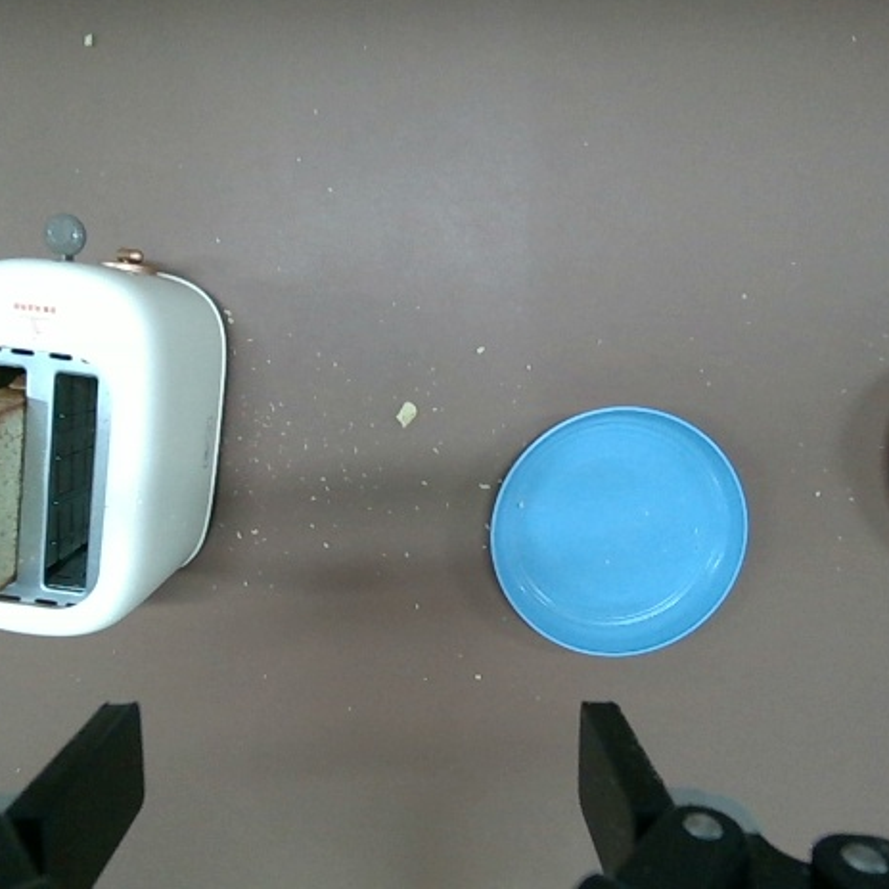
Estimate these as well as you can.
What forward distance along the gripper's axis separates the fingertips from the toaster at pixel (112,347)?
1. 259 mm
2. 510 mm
1
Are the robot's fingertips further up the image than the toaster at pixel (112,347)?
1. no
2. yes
1
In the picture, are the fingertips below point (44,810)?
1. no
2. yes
1
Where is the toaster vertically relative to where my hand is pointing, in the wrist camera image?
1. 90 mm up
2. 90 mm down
1
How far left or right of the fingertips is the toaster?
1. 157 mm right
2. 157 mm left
2
